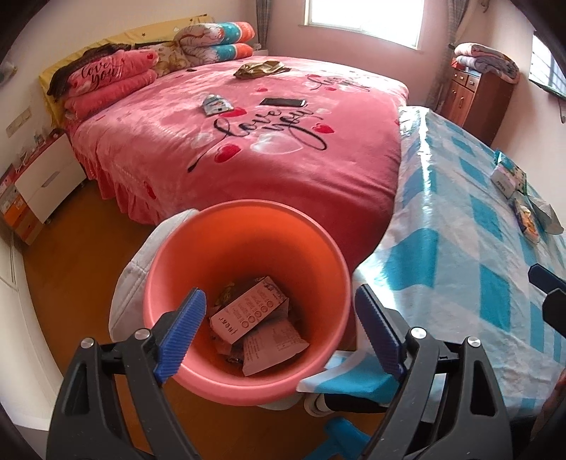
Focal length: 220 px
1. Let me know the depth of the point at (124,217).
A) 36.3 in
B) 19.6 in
A
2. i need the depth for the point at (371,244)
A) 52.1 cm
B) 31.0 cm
B
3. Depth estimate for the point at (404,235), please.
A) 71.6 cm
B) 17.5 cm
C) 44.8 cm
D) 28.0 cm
B
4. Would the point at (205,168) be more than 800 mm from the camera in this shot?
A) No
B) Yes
A
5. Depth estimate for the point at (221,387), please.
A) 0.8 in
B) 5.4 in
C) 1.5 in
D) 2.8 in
B
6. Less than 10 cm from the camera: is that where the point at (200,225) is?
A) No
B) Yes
A
